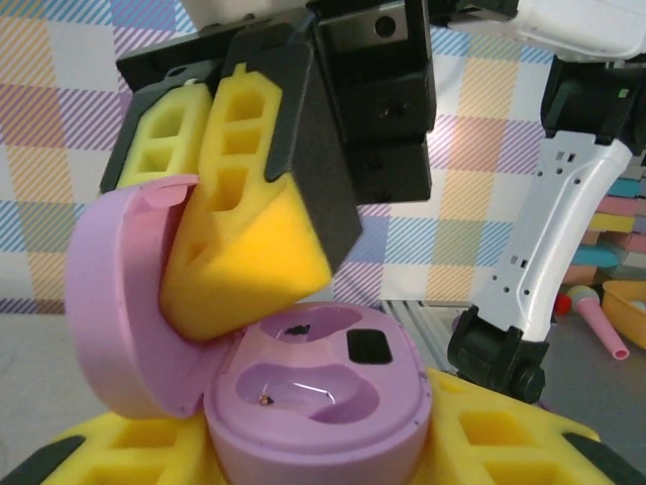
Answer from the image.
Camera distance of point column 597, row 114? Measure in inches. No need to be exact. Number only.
14
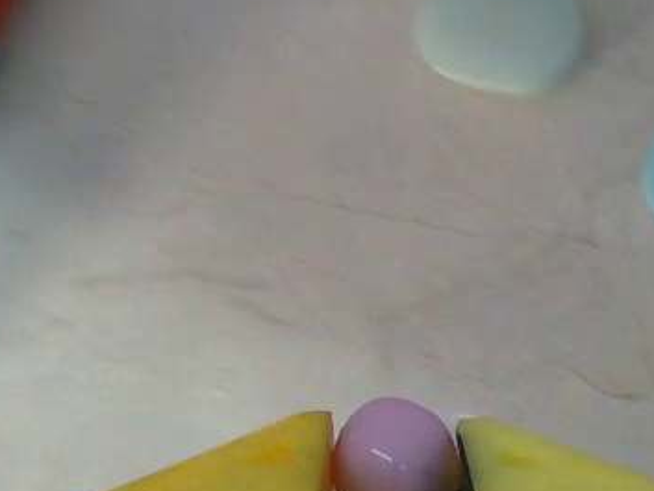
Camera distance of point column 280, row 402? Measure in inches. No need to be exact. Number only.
12
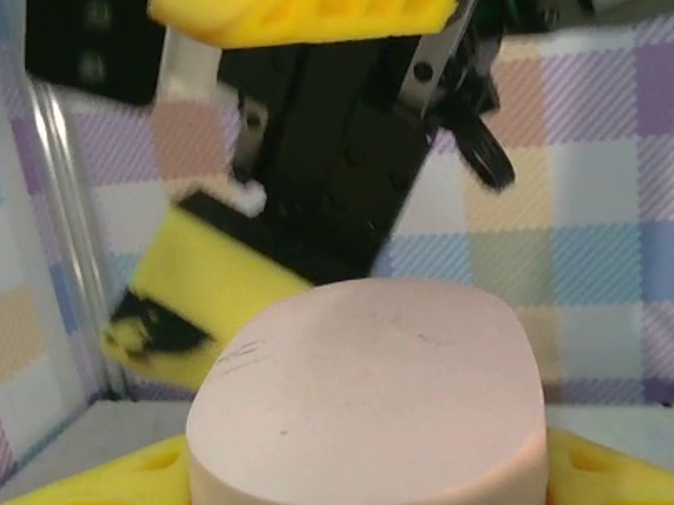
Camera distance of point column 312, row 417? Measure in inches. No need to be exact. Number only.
3
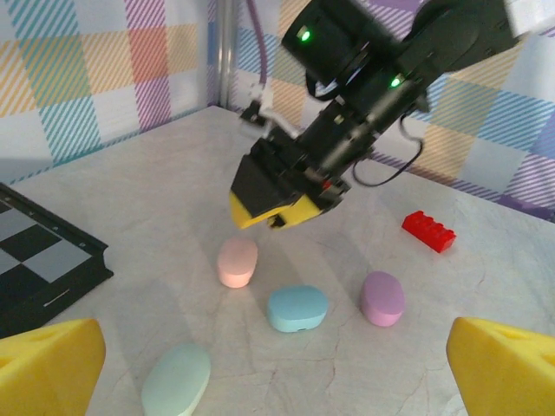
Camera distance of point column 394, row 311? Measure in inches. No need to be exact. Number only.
13
